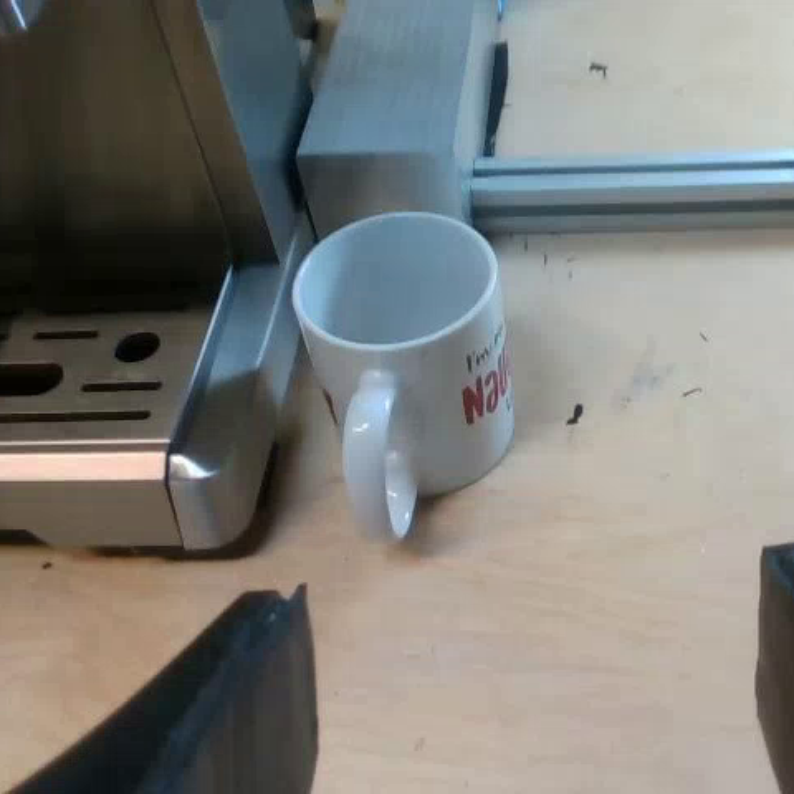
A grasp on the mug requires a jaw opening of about 7.5 cm.
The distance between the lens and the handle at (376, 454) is 36.3 cm.
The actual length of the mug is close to 12.0 cm.
